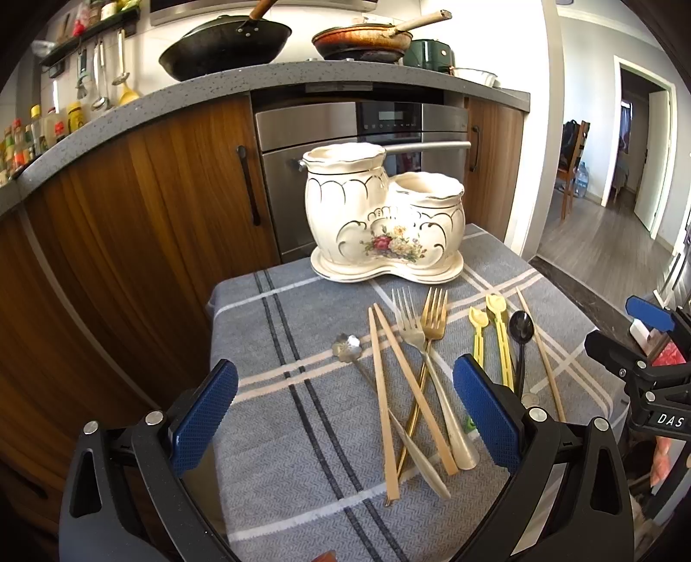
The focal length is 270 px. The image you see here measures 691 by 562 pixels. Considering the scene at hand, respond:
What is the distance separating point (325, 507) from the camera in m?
0.134

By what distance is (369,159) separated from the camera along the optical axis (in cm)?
22.3

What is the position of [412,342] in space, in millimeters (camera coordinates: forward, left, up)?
(240, -62, -53)

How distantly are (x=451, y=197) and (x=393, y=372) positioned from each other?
0.172 metres

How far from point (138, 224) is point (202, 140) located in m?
0.177

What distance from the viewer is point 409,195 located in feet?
0.783

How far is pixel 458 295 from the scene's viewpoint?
293mm

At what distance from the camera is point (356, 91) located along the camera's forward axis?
527 mm

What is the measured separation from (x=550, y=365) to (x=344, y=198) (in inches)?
10.31

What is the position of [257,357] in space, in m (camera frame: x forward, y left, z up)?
(0.243, 0.085, -0.069)

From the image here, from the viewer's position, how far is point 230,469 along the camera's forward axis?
15.4 centimetres

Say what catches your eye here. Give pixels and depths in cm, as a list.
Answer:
- silver fork [415, 337]: 24.4 cm
- gold fork [434, 322]: 26.2 cm
- cream ceramic twin-pot holder [382, 214]: 25.3 cm
- flower-bowl spoon [346, 346]: 24.6 cm

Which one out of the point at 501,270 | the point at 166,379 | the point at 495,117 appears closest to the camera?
the point at 501,270

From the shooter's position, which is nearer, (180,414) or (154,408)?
(180,414)

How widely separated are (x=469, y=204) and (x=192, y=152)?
81.4 centimetres

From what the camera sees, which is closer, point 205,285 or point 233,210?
point 233,210

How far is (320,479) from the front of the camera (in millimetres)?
153

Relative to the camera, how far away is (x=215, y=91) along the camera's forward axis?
283mm
